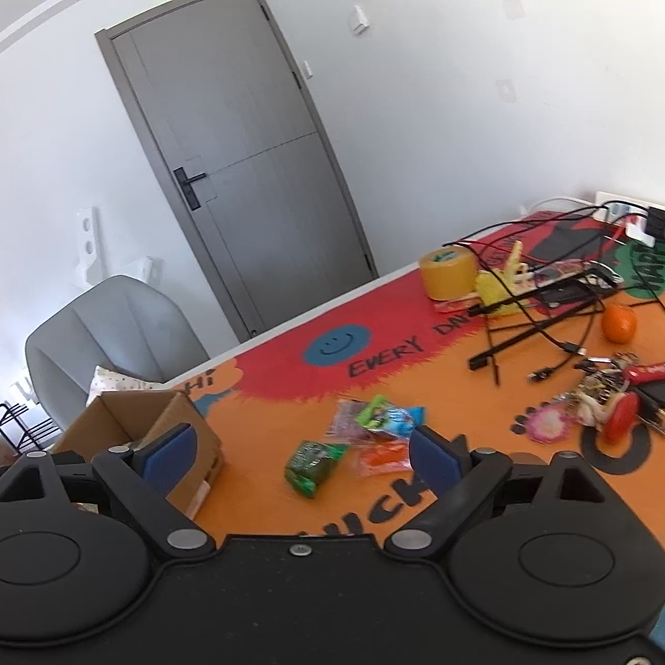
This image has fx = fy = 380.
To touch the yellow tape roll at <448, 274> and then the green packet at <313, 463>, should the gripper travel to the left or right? Left
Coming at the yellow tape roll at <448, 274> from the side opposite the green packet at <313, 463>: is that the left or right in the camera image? Right
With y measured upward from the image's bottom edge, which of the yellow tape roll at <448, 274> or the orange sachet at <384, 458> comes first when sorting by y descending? The yellow tape roll
